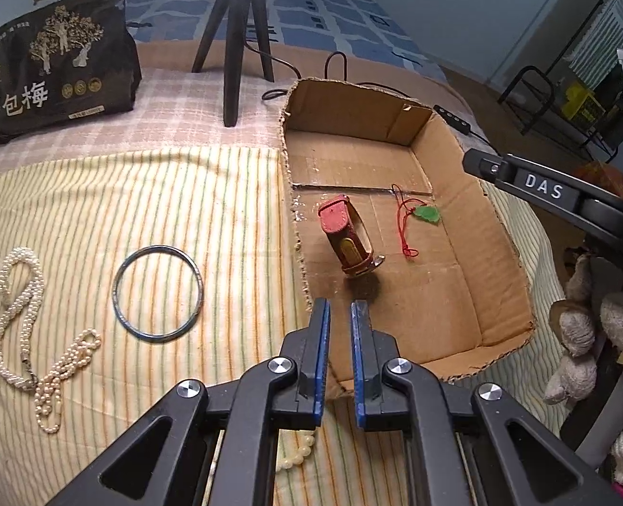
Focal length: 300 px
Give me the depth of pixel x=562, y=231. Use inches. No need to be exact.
38 inches.
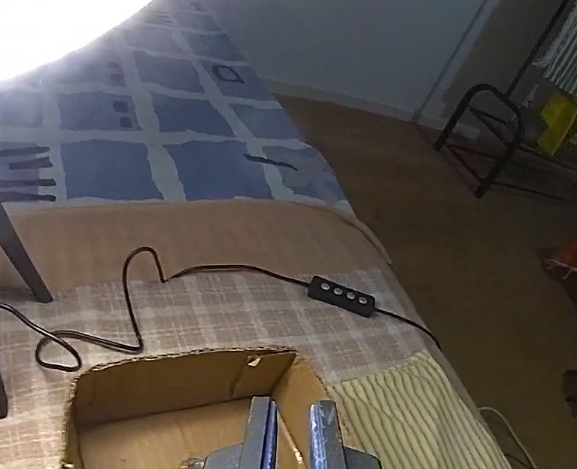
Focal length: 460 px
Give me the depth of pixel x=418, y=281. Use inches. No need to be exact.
45 inches.
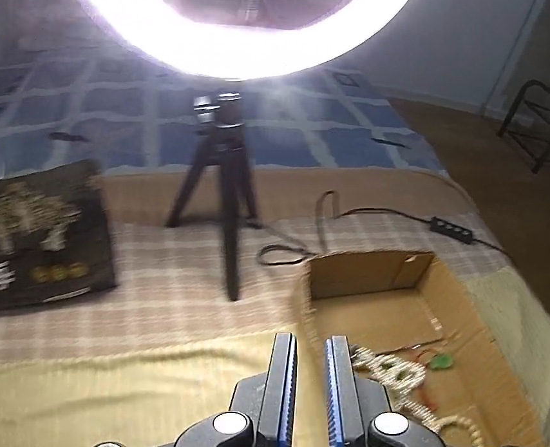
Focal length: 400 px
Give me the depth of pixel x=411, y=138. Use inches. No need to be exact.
31 inches.
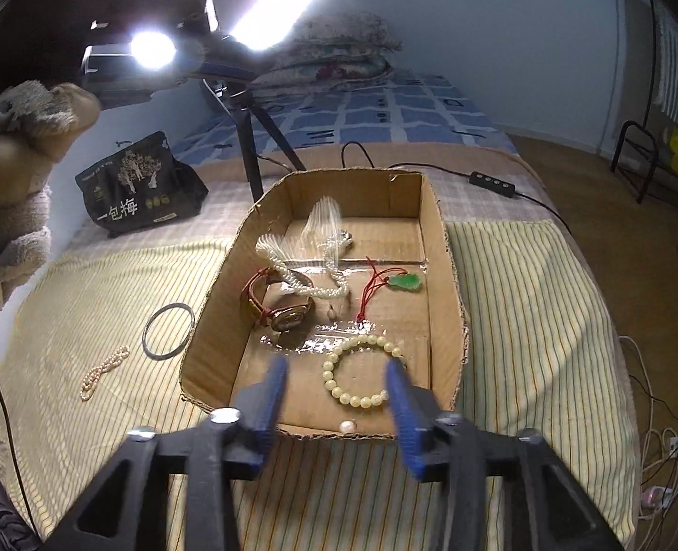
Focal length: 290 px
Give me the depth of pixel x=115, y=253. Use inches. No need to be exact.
15 inches.
